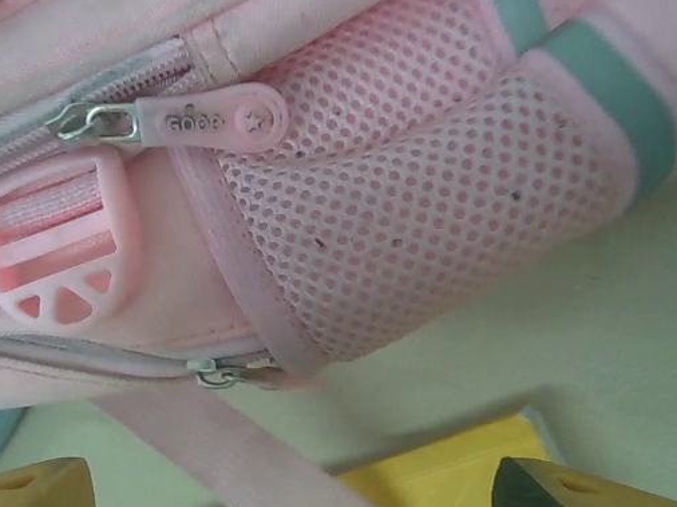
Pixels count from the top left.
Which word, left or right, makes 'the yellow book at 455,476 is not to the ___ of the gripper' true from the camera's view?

Left.

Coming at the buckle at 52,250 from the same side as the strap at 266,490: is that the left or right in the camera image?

Right.

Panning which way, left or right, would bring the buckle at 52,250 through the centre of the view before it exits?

Left.

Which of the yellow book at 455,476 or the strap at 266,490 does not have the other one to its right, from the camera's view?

The yellow book.

